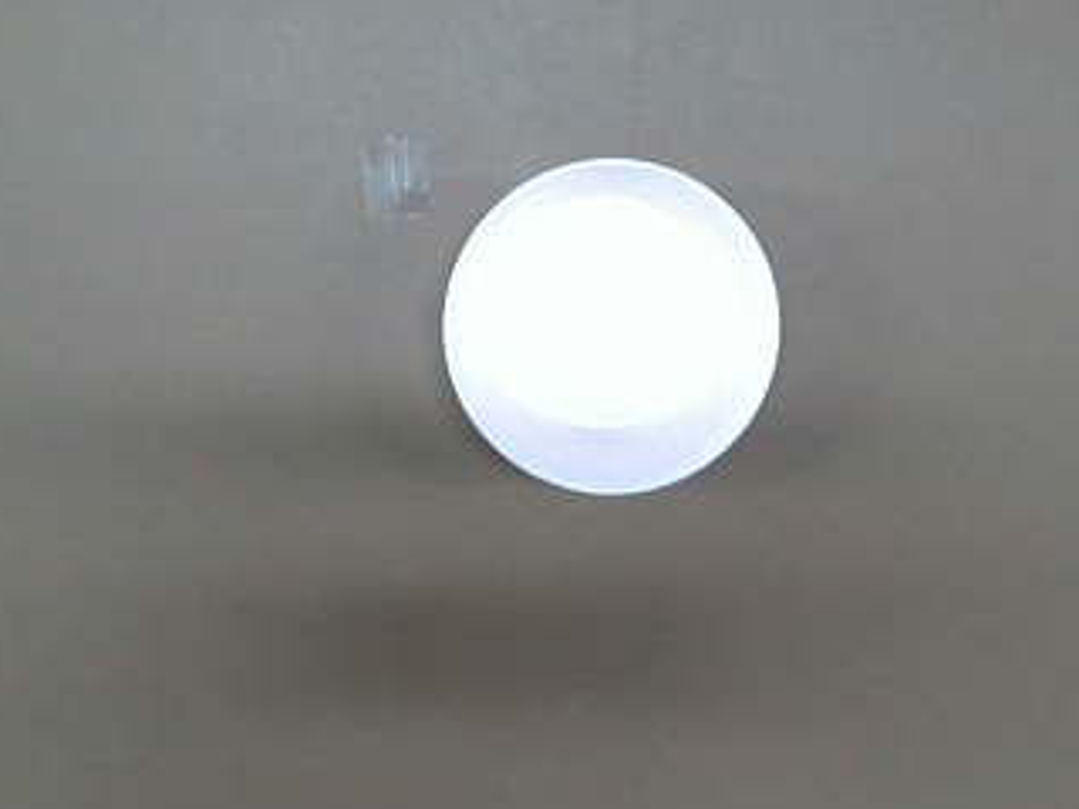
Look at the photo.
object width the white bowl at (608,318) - 121 millimetres
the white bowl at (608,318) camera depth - 505 millimetres
